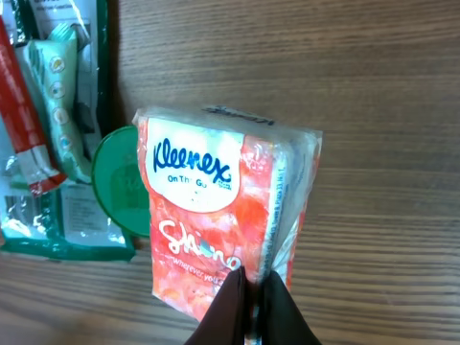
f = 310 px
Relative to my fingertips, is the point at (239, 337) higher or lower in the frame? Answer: Lower.
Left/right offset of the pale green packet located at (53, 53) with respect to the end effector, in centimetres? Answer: Left by 14.7 centimetres.
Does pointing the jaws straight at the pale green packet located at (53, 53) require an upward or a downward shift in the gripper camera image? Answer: Up.
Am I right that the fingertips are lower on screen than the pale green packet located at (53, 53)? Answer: Yes.
